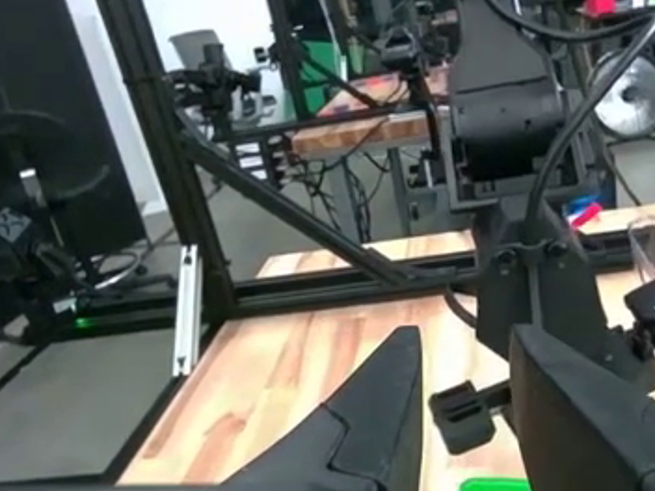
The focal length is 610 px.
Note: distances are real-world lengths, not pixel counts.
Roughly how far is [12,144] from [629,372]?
107.89 inches

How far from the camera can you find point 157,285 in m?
0.947

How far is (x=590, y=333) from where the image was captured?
27.6cm

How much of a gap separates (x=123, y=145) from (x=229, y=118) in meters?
1.882

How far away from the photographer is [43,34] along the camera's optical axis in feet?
10.531

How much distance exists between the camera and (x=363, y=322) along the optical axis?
0.698 metres

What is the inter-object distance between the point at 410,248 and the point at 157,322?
1.139 ft

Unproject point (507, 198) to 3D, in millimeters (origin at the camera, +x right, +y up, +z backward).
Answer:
(98, 26, -321)

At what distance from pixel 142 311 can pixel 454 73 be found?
0.628 metres

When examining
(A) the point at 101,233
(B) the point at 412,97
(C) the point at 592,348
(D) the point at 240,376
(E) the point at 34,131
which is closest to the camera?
(C) the point at 592,348

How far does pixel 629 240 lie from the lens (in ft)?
2.232

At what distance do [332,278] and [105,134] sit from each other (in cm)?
304.0

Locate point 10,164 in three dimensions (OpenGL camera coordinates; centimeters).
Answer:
(-126.2, 32.6, -265.8)

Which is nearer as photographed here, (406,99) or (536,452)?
(536,452)

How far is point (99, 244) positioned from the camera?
11.034 ft

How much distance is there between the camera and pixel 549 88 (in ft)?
1.090

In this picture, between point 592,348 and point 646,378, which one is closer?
point 592,348

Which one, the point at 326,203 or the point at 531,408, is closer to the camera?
the point at 531,408

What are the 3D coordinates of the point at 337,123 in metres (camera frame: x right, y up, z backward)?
(0.037, 0.362, -1.825)

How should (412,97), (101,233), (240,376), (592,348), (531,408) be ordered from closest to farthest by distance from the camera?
(531,408) → (592,348) → (240,376) → (412,97) → (101,233)

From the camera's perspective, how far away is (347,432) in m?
0.067

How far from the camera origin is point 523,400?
0.305ft

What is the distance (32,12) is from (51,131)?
0.788 meters
